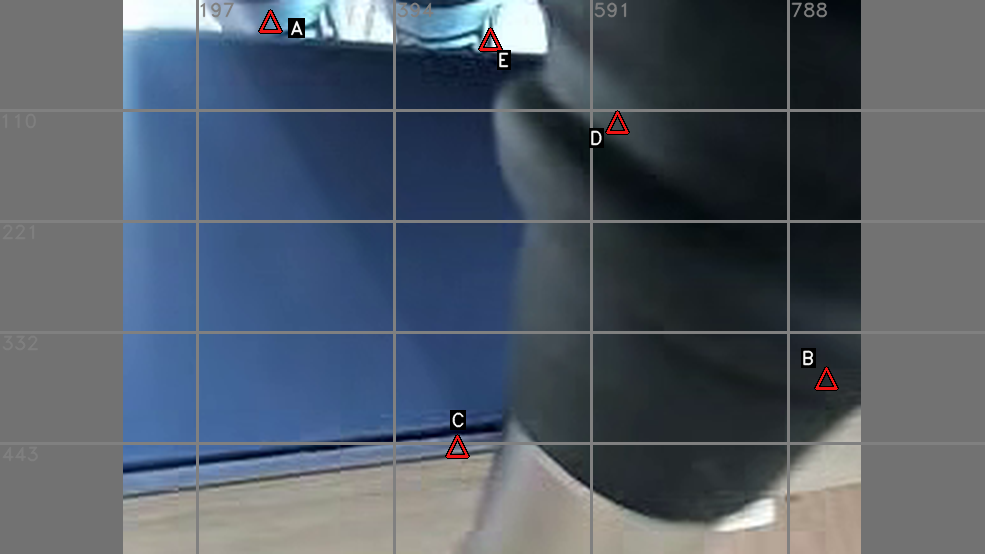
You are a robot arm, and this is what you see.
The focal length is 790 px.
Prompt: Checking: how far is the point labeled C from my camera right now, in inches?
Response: 3.9 inches.

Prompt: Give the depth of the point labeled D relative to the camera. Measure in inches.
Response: 2.6 inches.

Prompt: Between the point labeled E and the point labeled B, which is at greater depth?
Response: The point labeled E.

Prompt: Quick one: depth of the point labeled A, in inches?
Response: 4.6 inches.

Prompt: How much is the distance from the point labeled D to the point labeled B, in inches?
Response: 1.1 inches.

